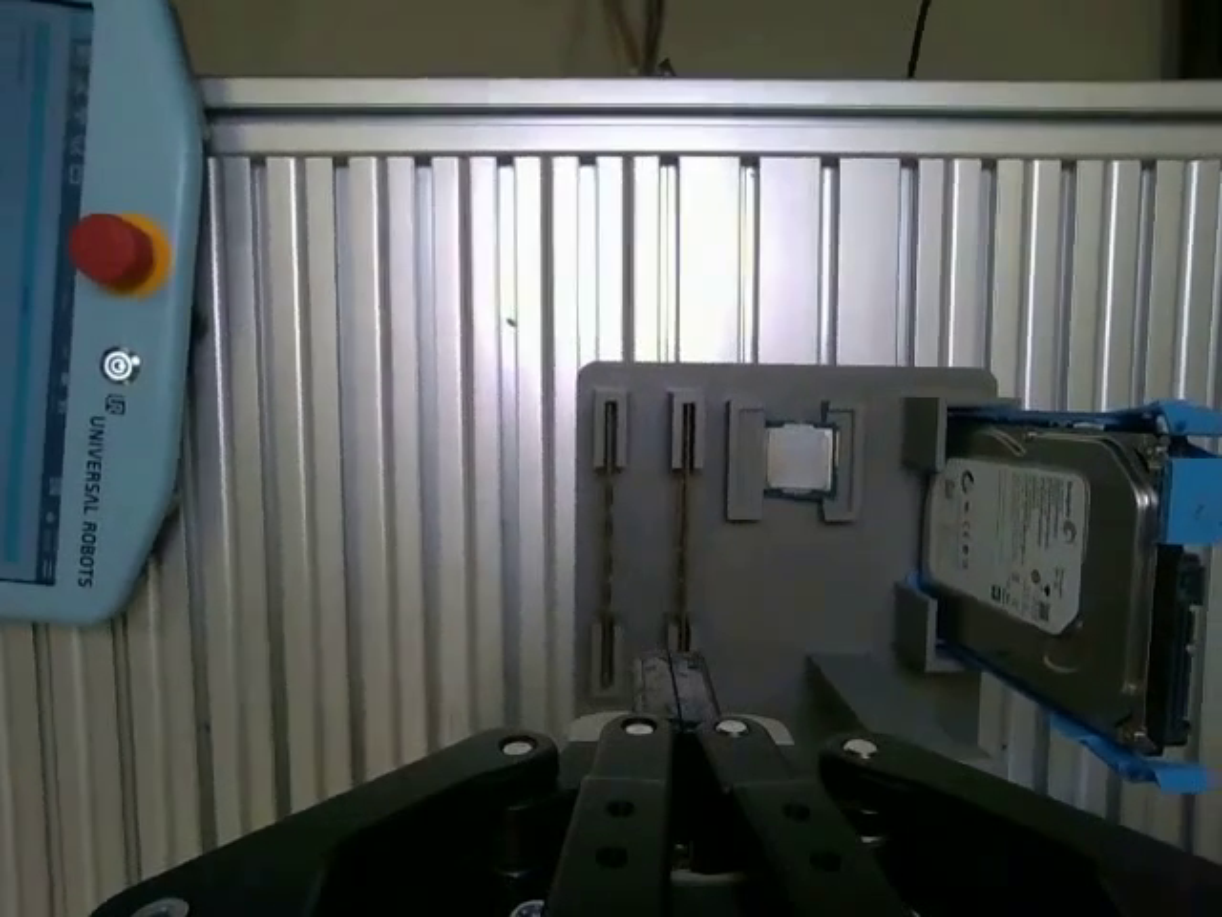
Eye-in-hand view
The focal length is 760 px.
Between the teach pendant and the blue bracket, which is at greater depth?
the teach pendant
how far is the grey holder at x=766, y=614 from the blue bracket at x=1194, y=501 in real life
192 mm
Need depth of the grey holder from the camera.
375 mm
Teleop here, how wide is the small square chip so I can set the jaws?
32 mm
